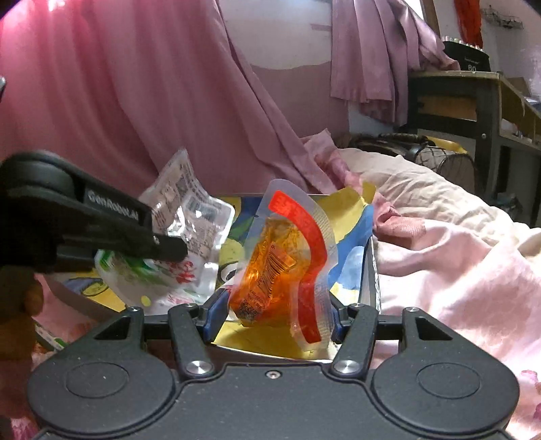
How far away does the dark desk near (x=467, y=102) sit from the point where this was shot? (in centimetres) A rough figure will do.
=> About 44cm.
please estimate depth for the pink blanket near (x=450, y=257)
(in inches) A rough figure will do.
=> 8in.
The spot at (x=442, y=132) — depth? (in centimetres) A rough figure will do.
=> I'd say 56cm.
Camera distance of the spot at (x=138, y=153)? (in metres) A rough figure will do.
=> Looks like 0.47m.
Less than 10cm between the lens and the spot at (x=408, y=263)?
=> no
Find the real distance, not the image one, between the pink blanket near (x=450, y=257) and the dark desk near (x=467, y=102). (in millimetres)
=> Around 551mm, point to point.
